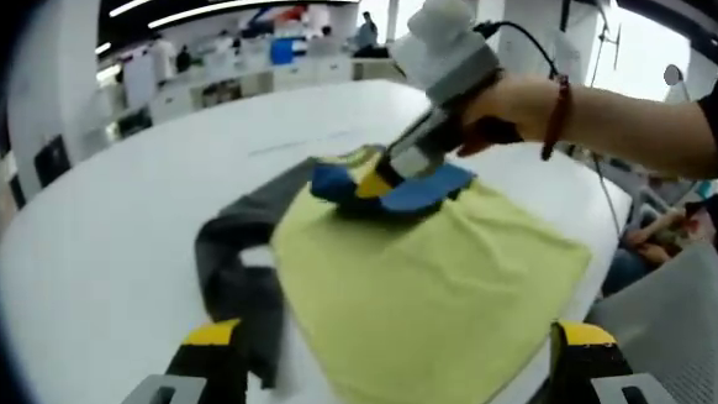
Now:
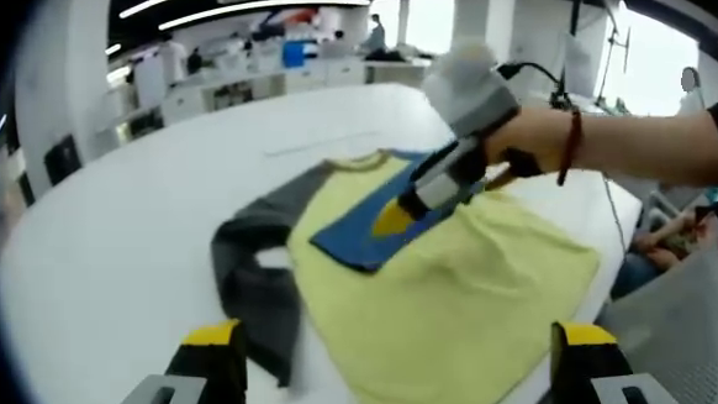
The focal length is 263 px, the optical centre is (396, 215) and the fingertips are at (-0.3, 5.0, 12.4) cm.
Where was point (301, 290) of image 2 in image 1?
[285, 289]
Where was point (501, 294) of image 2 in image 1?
[488, 291]
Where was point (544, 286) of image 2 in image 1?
[533, 281]
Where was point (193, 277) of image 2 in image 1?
[177, 278]
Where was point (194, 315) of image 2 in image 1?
[178, 317]
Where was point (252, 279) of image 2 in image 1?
[236, 279]
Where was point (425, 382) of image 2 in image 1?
[412, 382]
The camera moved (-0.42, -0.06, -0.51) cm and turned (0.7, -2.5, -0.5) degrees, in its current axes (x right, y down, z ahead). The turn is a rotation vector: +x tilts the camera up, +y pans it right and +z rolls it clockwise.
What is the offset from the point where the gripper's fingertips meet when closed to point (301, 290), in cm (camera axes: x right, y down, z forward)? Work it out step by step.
Same point in image 1: (285, 289)
Lens distortion: small
With the camera's turn undone = (285, 289) rotated by (-0.7, 2.5, 0.5) degrees = (297, 290)
Shift in x = 297 - 301 = -4 px, too small to triangulate
Depth ≈ 24.0 cm
Right of the camera ≈ -9.4 cm
Down from the camera ≈ 7.4 cm
From the fingertips = (right, down, depth) - fingertips = (-9.4, 7.4, 24.0) - (-0.3, 5.0, 12.4) = (-9.1, 2.4, 11.6) cm
Between the fingers? no
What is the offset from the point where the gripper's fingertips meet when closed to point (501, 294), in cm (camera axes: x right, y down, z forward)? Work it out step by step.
Same point in image 1: (488, 291)
Lens distortion: small
With the camera's turn undone = (488, 291) rotated by (-0.7, 2.5, 0.5) degrees = (501, 297)
Shift in y = 297 - 294 = 3 px, too small to triangulate
Depth ≈ 25.3 cm
Right of the camera ≈ 11.1 cm
Down from the camera ≈ 8.3 cm
From the fingertips = (right, down, depth) - fingertips = (11.1, 8.3, 25.3) - (-0.3, 5.0, 12.4) = (11.4, 3.3, 12.9) cm
Between the fingers? no
